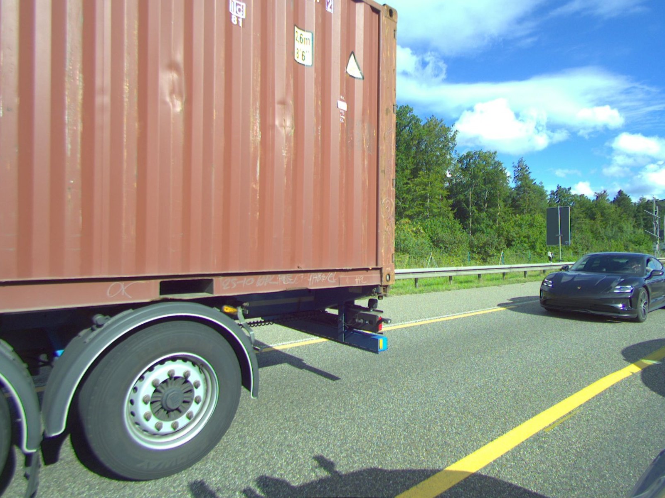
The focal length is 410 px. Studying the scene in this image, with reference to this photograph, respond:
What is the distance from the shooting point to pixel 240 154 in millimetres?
2964

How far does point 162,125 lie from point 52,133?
598mm

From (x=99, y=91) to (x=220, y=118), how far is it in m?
0.74

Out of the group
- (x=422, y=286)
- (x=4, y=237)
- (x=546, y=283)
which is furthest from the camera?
(x=422, y=286)

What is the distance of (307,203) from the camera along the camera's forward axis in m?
3.38

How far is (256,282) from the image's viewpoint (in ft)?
10.2

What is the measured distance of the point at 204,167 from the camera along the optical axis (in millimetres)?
2829

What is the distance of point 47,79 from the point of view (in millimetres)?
2247

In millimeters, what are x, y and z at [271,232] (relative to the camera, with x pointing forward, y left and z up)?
(3155, 461, 124)

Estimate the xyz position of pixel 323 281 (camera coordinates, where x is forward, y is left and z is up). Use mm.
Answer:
(3584, 80, -275)

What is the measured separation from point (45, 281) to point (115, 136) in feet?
2.85

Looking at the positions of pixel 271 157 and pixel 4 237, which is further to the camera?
pixel 271 157

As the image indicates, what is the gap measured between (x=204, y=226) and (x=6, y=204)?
3.47 ft

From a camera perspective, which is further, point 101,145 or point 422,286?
point 422,286

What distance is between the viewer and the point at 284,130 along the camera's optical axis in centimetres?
318

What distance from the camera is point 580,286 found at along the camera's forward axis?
27.8 feet

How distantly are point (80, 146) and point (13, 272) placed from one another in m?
0.73

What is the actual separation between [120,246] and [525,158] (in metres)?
79.5

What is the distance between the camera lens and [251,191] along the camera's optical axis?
3.03m

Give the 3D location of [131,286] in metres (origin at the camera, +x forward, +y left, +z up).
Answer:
(2.53, 1.21, -0.22)

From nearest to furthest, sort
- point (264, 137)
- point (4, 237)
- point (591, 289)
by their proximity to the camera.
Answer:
point (4, 237) < point (264, 137) < point (591, 289)

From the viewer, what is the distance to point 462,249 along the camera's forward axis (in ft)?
93.2

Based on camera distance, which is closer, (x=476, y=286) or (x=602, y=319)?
(x=602, y=319)
